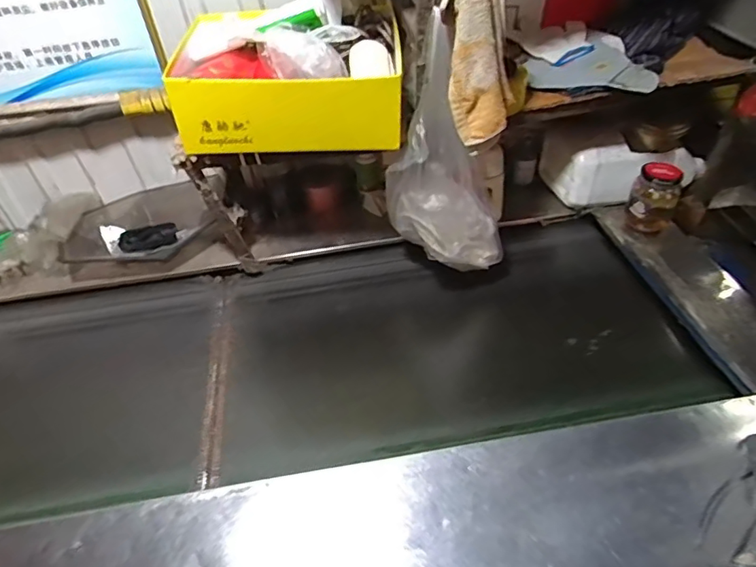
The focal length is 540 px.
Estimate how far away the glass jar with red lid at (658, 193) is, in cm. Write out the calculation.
Edge pixels: (665, 162), (643, 233)
Physical span ≈ 14.4 cm
Span in pixels = √((665 − 643)² + (233 − 162)²) = 74 px
Depth = focal length × physical span ÷ span in pixels = 540 × 14.4 ÷ 74 = 105.1 cm
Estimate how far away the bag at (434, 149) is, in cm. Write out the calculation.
Edge pixels: (433, 8), (498, 262)
Physical span ≈ 41.5 cm
Span in pixels = √((498 − 433)² + (262 − 8)²) = 262 px
Depth = focal length × physical span ÷ span in pixels = 540 × 41.5 ÷ 262 = 85.5 cm
